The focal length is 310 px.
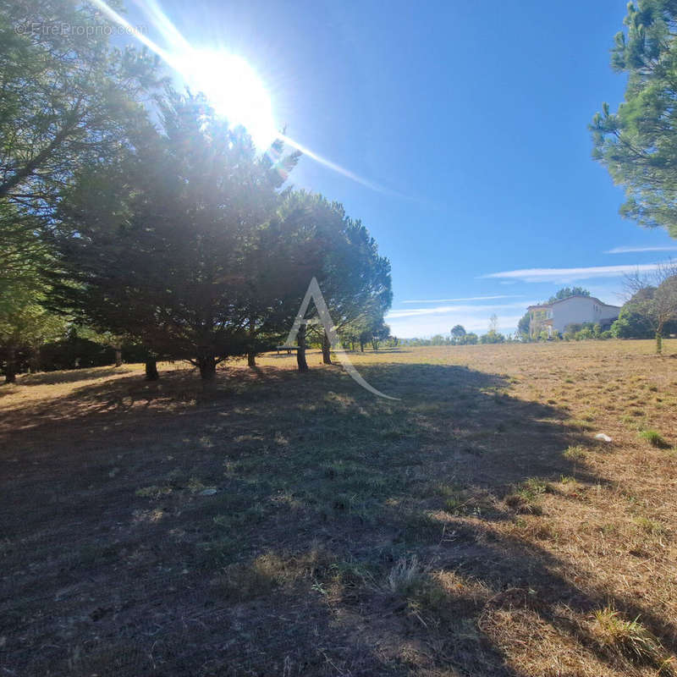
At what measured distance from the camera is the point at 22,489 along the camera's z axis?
13.1ft

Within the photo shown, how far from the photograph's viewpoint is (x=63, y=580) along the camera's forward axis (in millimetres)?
2246

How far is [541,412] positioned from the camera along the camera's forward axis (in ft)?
22.2

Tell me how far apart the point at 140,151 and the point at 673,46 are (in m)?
10.9

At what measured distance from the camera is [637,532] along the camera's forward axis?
254 centimetres

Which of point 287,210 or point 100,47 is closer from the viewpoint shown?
point 100,47

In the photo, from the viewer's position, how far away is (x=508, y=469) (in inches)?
156

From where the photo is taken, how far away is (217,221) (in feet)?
28.8

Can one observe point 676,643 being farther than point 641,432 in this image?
No

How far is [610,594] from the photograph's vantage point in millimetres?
1913

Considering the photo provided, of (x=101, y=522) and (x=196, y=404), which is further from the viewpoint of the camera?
(x=196, y=404)

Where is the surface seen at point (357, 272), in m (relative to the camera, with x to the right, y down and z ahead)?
(1.08, -3.71, 17.78)

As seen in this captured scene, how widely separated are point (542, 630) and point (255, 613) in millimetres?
1606

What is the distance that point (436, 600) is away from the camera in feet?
6.16

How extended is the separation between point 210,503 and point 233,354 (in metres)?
7.85

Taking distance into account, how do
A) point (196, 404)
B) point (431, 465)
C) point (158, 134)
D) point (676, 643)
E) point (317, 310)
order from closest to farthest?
point (676, 643) → point (431, 465) → point (158, 134) → point (196, 404) → point (317, 310)

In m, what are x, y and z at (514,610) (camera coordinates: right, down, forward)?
(1.02, 1.57, 1.82)

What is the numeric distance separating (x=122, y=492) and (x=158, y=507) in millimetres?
819

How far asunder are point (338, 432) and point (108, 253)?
6669mm

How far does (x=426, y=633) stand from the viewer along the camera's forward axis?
1.70 metres

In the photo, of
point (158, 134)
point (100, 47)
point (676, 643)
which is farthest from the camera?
point (158, 134)

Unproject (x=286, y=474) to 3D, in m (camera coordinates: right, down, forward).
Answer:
(-0.68, 1.77, 4.11)

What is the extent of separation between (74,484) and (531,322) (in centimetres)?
7508
